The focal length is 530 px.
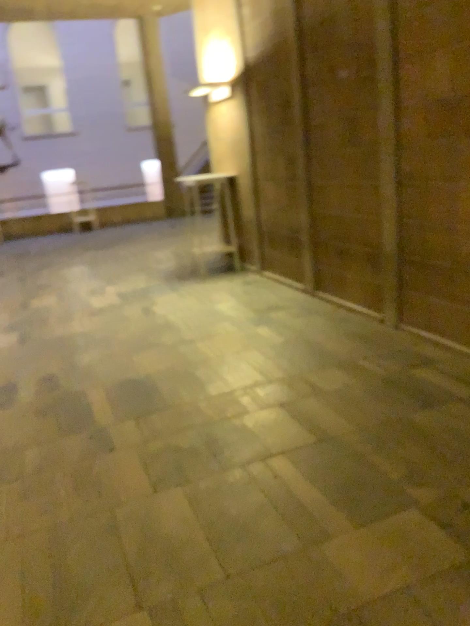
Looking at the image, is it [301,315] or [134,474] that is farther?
[301,315]

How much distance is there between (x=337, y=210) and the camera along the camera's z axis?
14.3ft

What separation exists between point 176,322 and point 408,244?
2.07 m

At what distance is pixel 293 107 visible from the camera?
4.44 metres

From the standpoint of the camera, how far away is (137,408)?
10.3 feet

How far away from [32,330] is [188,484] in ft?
10.0

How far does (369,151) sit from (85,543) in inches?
122

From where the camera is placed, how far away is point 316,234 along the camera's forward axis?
184 inches

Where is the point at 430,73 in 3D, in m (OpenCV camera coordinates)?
(1.20, -1.42, 3.25)

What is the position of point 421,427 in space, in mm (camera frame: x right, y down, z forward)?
(911, 593, 2590)

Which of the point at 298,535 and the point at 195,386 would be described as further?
the point at 195,386

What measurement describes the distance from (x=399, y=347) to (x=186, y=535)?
7.03 feet

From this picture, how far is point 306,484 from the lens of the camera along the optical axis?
2.26 meters

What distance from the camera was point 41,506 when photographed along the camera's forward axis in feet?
7.61

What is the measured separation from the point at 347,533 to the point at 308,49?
3843mm

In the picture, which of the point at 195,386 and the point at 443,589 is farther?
the point at 195,386

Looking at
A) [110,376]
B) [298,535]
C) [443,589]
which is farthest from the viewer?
[110,376]

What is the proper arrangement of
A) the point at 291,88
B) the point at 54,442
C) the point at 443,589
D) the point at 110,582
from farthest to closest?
the point at 291,88, the point at 54,442, the point at 110,582, the point at 443,589

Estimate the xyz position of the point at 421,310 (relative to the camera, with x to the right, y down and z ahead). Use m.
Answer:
(1.30, 0.03, 3.70)

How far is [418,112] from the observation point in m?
3.34

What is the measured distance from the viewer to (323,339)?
3.87 m

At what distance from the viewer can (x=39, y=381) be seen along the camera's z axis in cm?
374

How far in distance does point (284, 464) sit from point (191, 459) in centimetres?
45
